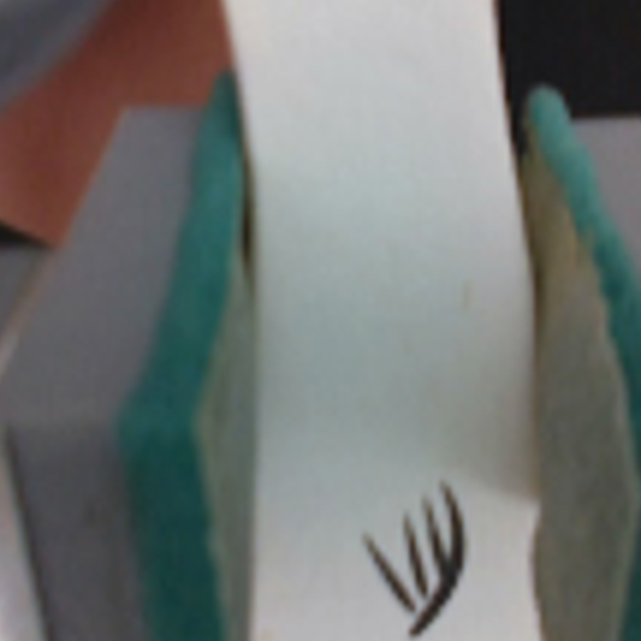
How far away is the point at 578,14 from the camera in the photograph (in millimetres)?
169

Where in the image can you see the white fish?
(365, 323)

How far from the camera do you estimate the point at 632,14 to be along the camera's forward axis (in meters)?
0.17

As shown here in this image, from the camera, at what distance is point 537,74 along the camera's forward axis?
17.2 cm

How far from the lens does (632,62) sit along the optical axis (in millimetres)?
173
